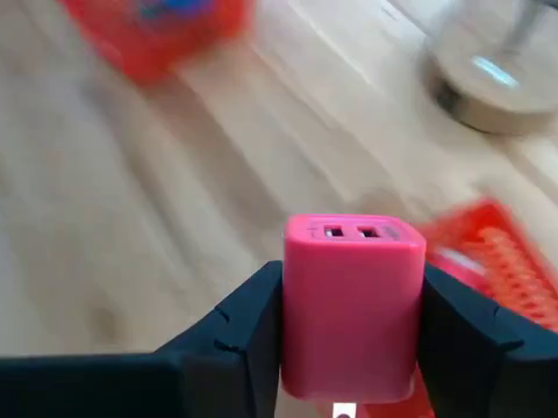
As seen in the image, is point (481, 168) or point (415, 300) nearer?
point (415, 300)

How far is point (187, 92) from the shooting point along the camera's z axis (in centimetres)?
36.2

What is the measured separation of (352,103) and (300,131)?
0.06 metres

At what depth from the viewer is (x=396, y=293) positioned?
0.267 ft

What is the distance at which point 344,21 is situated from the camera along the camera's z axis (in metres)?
0.39

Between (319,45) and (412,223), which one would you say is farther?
(319,45)

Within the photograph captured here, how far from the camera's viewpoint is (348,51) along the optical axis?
1.207 feet

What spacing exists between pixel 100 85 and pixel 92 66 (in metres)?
0.03

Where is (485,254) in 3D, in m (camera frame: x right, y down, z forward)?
(0.141, 0.031, 0.244)

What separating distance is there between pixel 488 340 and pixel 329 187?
9.95 inches

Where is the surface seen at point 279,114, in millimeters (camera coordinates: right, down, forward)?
(2, -86, 343)

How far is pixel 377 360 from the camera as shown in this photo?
84 millimetres

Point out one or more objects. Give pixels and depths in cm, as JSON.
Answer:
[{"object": "pink charger block", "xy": [355, 304], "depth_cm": 8.3}]

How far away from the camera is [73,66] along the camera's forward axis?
0.39 m

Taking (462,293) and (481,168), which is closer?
(462,293)

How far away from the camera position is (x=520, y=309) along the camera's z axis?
0.744ft

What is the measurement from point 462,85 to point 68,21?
1.315 ft

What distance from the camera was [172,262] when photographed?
295 mm
